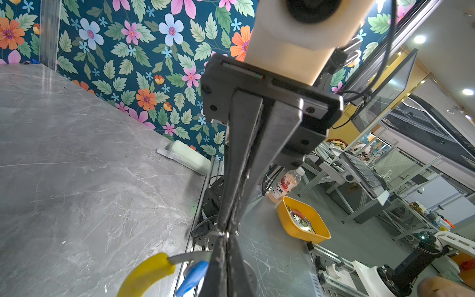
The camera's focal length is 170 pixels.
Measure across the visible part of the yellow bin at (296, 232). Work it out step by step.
True size ≈ 26.0 cm
Edge pixels: (276, 210), (329, 233)
Apparent size = √((329 − 276)² + (233 − 210)²) = 58 px
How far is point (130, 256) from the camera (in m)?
0.350
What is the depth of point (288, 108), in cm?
11.3
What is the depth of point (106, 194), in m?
0.409
